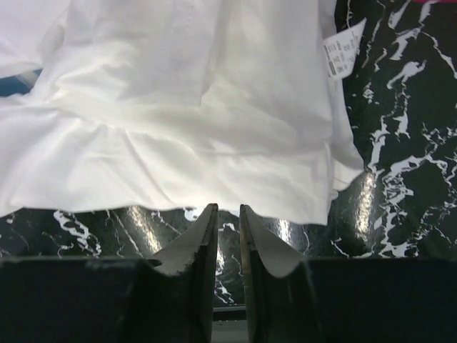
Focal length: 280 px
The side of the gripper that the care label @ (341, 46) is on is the right.
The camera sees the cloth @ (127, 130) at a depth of 17.3 centimeters.
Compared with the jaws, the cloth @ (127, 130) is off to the left.
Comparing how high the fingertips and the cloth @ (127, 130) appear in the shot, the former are lower.
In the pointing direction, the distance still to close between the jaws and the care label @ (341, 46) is 6.5 centimeters.
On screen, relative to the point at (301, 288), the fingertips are higher.
